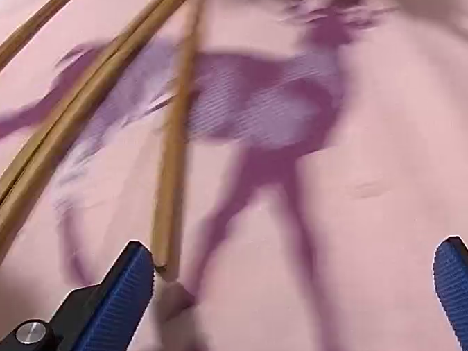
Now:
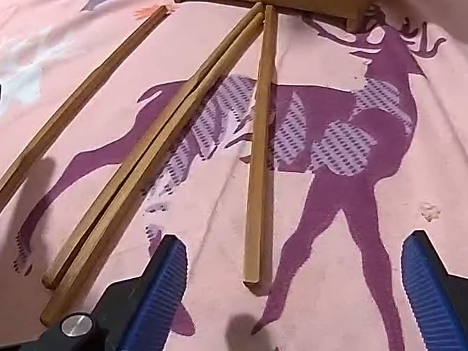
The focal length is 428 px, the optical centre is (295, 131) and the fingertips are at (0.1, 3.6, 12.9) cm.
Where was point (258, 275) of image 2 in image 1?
[165, 257]
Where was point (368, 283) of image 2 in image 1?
[297, 266]
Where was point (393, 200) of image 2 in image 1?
[324, 177]
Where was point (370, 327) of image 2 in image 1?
[300, 315]
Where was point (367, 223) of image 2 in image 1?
[295, 201]
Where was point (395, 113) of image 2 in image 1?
[329, 85]
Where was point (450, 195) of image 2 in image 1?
[386, 173]
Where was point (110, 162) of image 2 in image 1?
[25, 128]
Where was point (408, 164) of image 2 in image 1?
[340, 138]
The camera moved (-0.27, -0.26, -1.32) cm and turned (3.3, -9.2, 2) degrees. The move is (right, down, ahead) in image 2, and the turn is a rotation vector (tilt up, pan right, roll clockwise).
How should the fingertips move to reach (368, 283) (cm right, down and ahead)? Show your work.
In image 1: (297, 266)
Lens distortion: too large to triangulate
Depth by eye ≈ 14.0 cm
Right of the camera ≈ 2.5 cm
Down from the camera ≈ 5.2 cm
From the fingertips = (right, down, depth) - fingertips = (2.5, 5.2, 14.0) - (0.1, 3.6, 12.9) = (2.4, 1.6, 1.1) cm
Is that point where the fingertips would close? no
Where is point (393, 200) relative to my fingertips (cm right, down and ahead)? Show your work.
In image 1: (324, 177)
Lens distortion: small
Corrected for the turn = (324, 177) rotated by (-3.3, 9.2, -2) degrees = (397, 201)
Shift in x = 397 - 393 = 4 px, too small to triangulate
Depth by eye ≈ 16.4 cm
Right of the camera ≈ 3.9 cm
Down from the camera ≈ 2.7 cm
From the fingertips = (right, down, depth) - fingertips = (3.9, 2.7, 16.4) - (0.1, 3.6, 12.9) = (3.8, -0.9, 3.5) cm
Is that point where the fingertips would close? no
